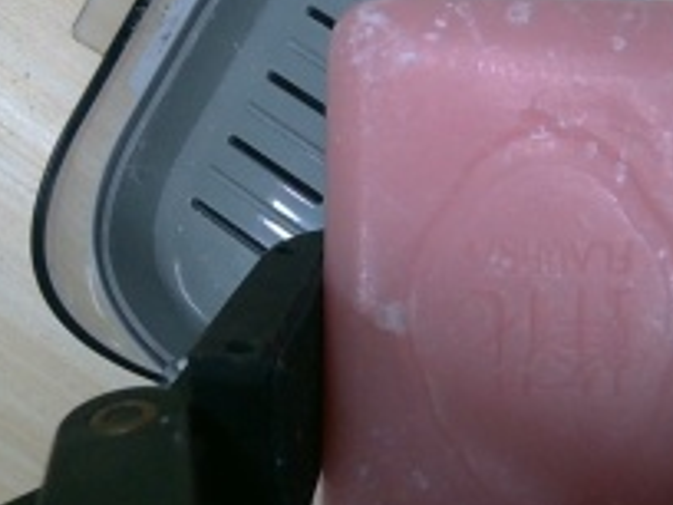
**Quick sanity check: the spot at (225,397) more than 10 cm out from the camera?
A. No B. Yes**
A.

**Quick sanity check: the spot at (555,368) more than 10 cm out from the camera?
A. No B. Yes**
A.

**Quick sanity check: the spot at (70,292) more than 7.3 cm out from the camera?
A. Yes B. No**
A.

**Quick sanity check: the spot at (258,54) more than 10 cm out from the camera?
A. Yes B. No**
A.

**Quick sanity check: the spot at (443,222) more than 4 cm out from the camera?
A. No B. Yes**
B.

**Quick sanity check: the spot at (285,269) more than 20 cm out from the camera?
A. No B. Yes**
A.

